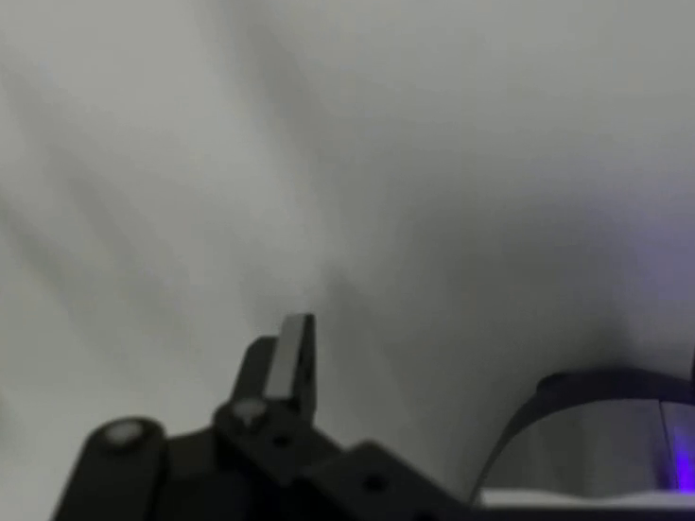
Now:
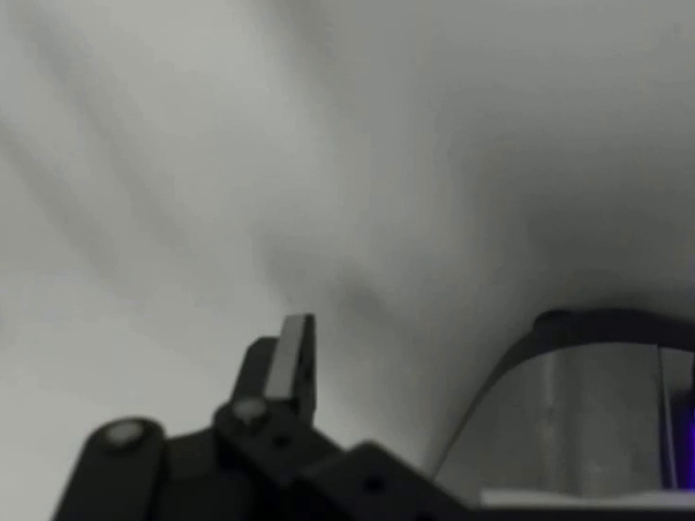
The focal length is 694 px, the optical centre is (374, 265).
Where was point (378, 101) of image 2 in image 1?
[380, 232]
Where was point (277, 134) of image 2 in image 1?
[290, 262]
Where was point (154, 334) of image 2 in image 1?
hidden
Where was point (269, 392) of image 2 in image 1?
on the gripper
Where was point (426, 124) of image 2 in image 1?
[424, 250]
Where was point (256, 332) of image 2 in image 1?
hidden
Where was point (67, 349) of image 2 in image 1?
hidden
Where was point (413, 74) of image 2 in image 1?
[411, 208]
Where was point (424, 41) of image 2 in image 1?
[419, 181]
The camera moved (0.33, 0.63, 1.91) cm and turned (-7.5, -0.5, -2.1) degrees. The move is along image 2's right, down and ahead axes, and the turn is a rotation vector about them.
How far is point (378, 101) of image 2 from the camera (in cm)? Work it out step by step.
Same point in image 1: (380, 232)
Lens distortion: small
Corrected for the turn = (380, 232) rotated by (7.5, 0.5, 2.1) degrees = (389, 140)
Disparity in y = 140 − 101 = 39 px
Pixels from centre = 140 − 265 = -125 px
Depth = (focal length × move down − pixels from centre × move ahead) ÷ disparity = (694 × 0.63 − (-125) × 1.91) ÷ 39 = (437.22 − (-238.75)) ÷ 39 = 675.97 ÷ 39 = 17.3 cm
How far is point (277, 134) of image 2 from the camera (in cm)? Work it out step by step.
Same point in image 1: (290, 262)
Lens distortion: small
Corrected for the turn = (290, 262) rotated by (7.5, 0.5, 2.1) degrees = (297, 168)
Disparity in y = 168 − 134 = 34 px
Pixels from centre = 168 − 265 = -97 px
Depth = (focal length × move down − pixels from centre × move ahead) ÷ disparity = (694 × 0.63 − (-97) × 1.91) ÷ 34 = (437.22 − (-185.27)) ÷ 34 = 622.49 ÷ 34 = 18.3 cm
